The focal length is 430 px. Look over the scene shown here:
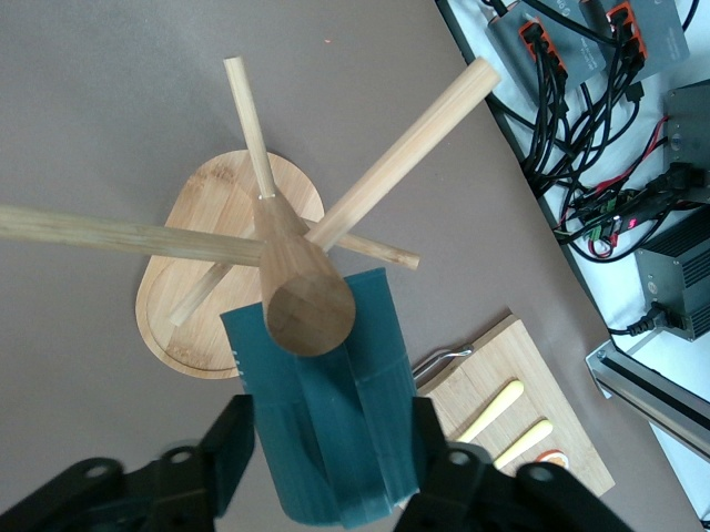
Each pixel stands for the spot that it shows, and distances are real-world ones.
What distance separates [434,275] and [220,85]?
0.266 metres

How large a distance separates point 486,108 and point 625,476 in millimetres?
561

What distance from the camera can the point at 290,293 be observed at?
0.115 metres

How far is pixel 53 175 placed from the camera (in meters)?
0.338

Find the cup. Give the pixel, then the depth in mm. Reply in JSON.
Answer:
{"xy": [333, 442], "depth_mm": 152}

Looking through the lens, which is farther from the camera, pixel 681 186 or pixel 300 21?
pixel 681 186

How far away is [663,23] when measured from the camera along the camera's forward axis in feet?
1.257

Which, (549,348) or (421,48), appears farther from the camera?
(549,348)

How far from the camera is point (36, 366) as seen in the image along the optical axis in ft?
1.229

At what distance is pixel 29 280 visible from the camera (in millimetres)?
355

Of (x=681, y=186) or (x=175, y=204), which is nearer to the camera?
(x=175, y=204)

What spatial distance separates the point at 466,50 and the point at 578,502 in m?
0.398

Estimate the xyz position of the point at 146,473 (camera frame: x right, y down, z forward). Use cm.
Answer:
(-5.7, 5.5, 11.5)

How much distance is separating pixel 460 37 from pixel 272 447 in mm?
384

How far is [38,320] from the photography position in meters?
0.365

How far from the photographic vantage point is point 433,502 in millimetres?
90

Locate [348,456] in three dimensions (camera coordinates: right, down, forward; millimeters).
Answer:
(-3, 66, 153)

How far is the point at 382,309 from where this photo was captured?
6.48 inches
